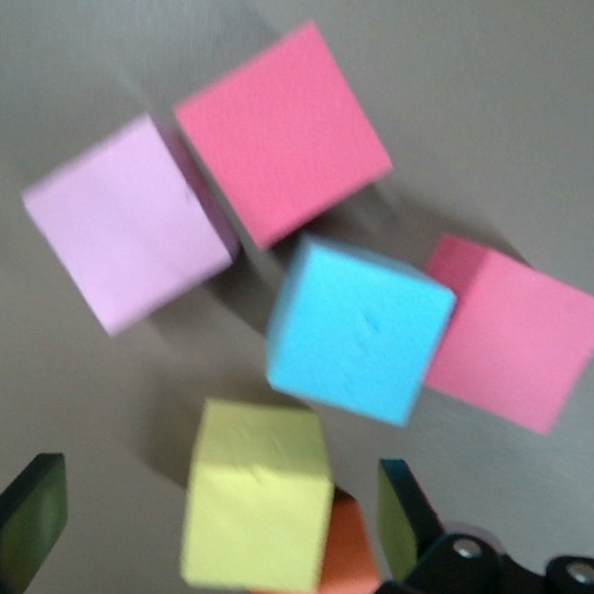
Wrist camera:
If the image were flipped only top to bottom, which side of the blue block at (361, 332) would the yellow block at (258, 512) be on, left or right?
Answer:
left
Sweeping across the picture rightward, which of the blue block at (361, 332) or the yellow block at (258, 512) gets touched last?
Answer:
the blue block
